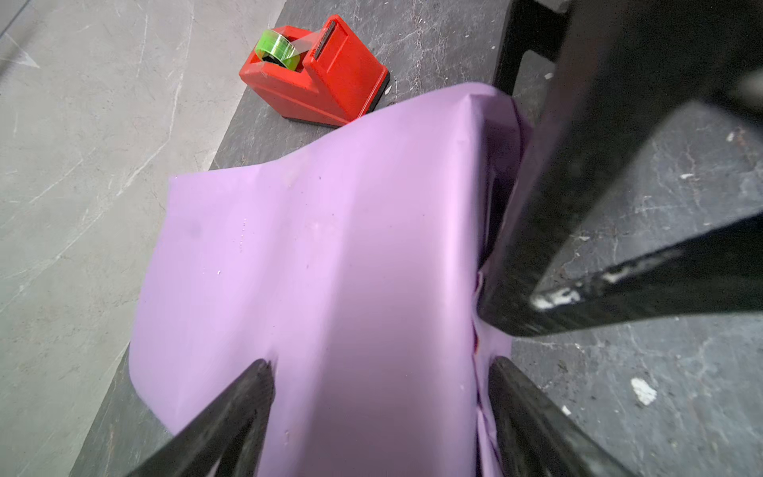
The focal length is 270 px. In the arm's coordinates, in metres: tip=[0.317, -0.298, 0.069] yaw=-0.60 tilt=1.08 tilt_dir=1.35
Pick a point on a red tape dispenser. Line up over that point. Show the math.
Red tape dispenser: pixel (314, 73)
Spot straight below the gripper: (379, 380)
Gap right in the image ≈ -0.053 m
Gap up in the image ≈ 0.196 m
Image right, in the arm's axes = (cos(yaw), sin(yaw)) = (cos(-0.60), sin(-0.60)) = (0.825, -0.565)
Image up, in the arm's axes = (-sin(yaw), cos(yaw)) = (0.565, 0.825)
Move = gap right · image right + gap up · image up = -0.053 · (0.825, -0.565) + 0.196 · (0.565, 0.825) = (0.067, 0.192) m
Goal = tip + move = (0.317, -0.298) + (0.067, 0.192) = (0.384, -0.106) m
Length of the move = √(0.067² + 0.192²) = 0.203 m
Lined up before the move (within 0.02 m)? 0.203 ≥ 0.02, so no
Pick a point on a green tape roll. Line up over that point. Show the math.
Green tape roll: pixel (274, 47)
Spot straight below the gripper: (379, 380)
Gap right in the image ≈ -0.099 m
Gap up in the image ≈ 0.253 m
Image right, in the arm's axes = (cos(yaw), sin(yaw)) = (cos(-0.60), sin(-0.60)) = (0.825, -0.565)
Image up, in the arm's axes = (-sin(yaw), cos(yaw)) = (0.565, 0.825)
Move = gap right · image right + gap up · image up = -0.099 · (0.825, -0.565) + 0.253 · (0.565, 0.825) = (0.061, 0.265) m
Goal = tip + move = (0.317, -0.298) + (0.061, 0.265) = (0.378, -0.033) m
Length of the move = √(0.061² + 0.265²) = 0.272 m
Lined up before the move (within 0.02 m)? 0.272 ≥ 0.02, so no
